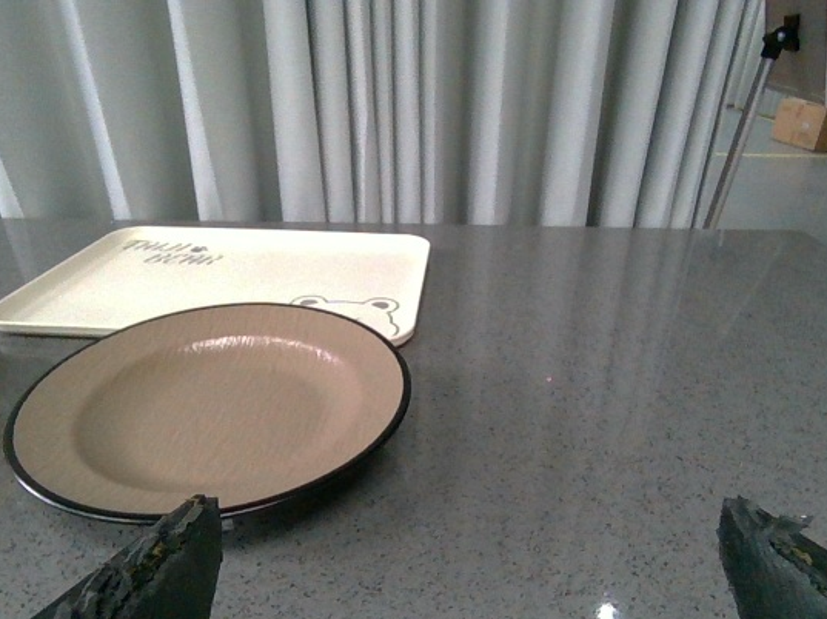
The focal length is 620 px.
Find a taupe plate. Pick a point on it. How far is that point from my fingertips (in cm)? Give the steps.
Where the fingertips would meet: pixel (455, 515), depth ≈ 10.0 cm
Taupe plate: pixel (233, 404), depth ≈ 39.1 cm
Forward = object depth − fingertip depth = 39.1 − 10.0 = 29.1 cm
Right of the fingertips ≈ -11.9 cm
Down from the fingertips ≈ -0.5 cm
Distance = √(forward² + right² + down²) = √(29.1² + (-11.9)² + (-0.5)²) = 31.4 cm
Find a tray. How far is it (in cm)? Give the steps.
Location: (145, 273)
Edges: (33, 279), (421, 288)
Size in the image = √((421 − 33)² + (288 − 279)²) = 388 px
Actual size ≈ 37.4 cm
Depth = focal length × actual size ÷ size in the image = 620 × 37.4 ÷ 388 = 59.8 cm
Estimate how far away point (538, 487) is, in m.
0.353
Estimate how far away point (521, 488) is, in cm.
35.2
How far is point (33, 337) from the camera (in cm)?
51.1
